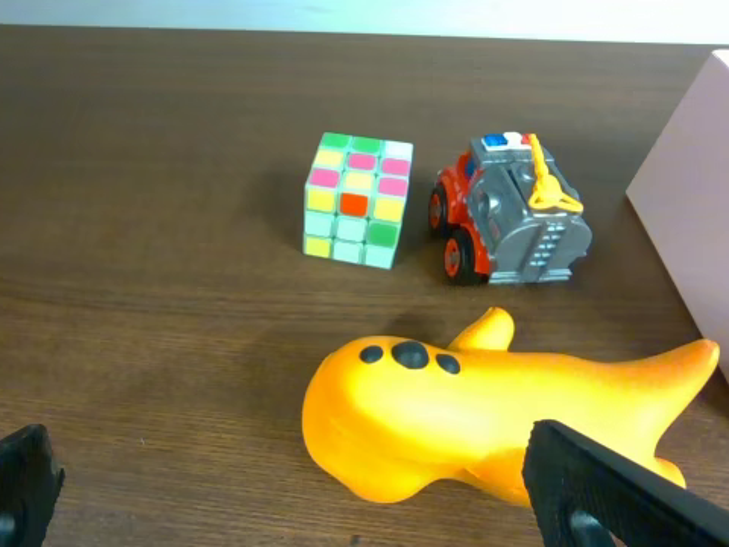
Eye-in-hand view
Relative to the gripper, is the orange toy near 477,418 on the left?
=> No.
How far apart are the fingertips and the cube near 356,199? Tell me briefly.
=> It measures 20.1 centimeters.
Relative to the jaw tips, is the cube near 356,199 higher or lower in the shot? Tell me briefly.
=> In the shot, the cube near 356,199 appears higher than the jaw tips.
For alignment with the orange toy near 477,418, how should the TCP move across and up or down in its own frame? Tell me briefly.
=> Move the gripper 6.5 centimeters right and 5.1 centimeters down.
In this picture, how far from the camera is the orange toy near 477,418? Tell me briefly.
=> Somewhere near 17.6 centimeters.
